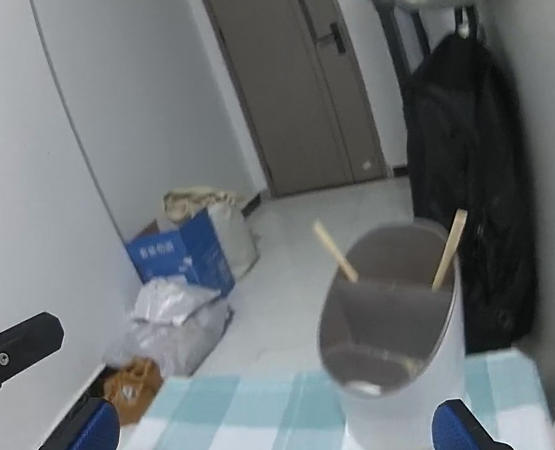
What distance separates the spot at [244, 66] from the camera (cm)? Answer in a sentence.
The spot at [244, 66] is at a depth of 245.3 cm.
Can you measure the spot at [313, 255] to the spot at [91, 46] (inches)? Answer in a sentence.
Measured point to point, the spot at [313, 255] and the spot at [91, 46] are 55.4 in apart.
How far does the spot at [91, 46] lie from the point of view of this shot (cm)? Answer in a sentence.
From the lens, the spot at [91, 46] is about 143.9 cm away.
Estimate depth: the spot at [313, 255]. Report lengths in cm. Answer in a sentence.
The range from the camera to the spot at [313, 255] is 169.2 cm.
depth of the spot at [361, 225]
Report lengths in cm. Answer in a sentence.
Along the camera's viewing axis, the spot at [361, 225] is 185.1 cm out.
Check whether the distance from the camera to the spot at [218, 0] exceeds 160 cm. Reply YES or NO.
YES
